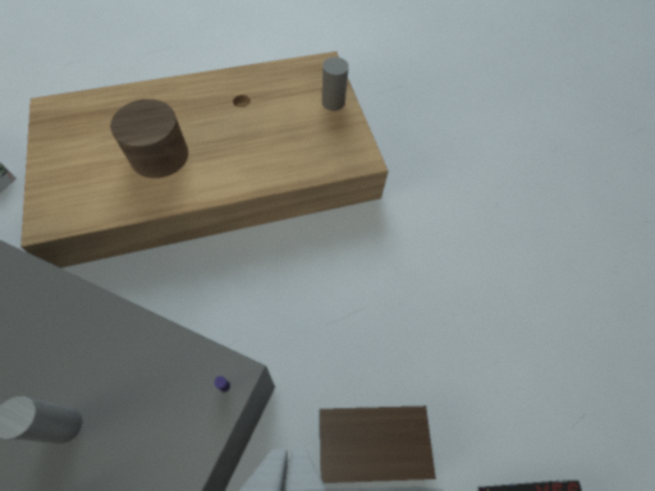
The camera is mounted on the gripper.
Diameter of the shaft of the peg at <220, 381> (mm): 4 mm
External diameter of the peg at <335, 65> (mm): 15 mm
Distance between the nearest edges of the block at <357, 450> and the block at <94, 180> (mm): 112 mm
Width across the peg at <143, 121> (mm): 33 mm
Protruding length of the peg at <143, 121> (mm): 27 mm
